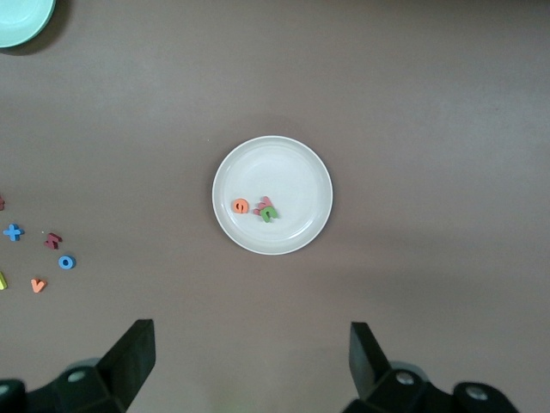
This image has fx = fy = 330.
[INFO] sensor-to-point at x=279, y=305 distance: 61 cm
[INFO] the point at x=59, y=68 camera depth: 54 cm
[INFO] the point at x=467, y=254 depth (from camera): 59 cm
